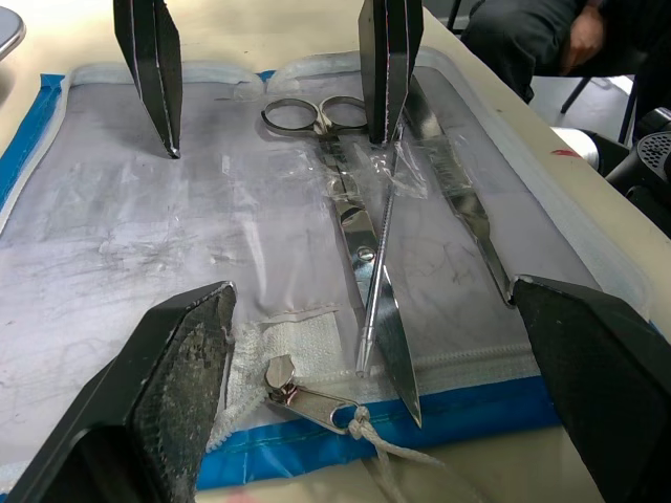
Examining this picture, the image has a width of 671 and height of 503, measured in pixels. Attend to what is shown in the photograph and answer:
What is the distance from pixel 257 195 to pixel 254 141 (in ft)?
0.09

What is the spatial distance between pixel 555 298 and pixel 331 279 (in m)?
0.05

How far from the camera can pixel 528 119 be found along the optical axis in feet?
0.56

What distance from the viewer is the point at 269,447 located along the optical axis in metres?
0.08

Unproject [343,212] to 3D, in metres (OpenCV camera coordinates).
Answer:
(0.003, -0.012, 0.126)

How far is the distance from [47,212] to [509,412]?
0.13 m

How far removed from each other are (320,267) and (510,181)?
0.07m

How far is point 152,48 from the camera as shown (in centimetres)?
12.8

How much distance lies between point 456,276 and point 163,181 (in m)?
0.09

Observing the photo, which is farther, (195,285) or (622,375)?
(195,285)

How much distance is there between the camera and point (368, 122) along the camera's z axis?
155 mm

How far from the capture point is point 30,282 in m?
0.11

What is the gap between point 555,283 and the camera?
0.296ft

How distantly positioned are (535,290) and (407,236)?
0.04 meters

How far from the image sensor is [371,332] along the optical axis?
100 mm

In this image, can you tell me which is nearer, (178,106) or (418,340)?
(418,340)

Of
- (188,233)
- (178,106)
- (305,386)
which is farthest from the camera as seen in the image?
(178,106)

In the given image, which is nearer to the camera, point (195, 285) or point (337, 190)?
point (195, 285)

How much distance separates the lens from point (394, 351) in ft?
0.32

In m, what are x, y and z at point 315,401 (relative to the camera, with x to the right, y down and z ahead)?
(-0.004, 0.031, 0.089)

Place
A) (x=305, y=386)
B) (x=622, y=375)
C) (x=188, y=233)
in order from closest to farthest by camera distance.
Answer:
(x=622, y=375), (x=305, y=386), (x=188, y=233)

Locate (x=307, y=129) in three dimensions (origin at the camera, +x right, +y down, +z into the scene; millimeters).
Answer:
(-10, -45, 155)

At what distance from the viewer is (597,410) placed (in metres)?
0.07
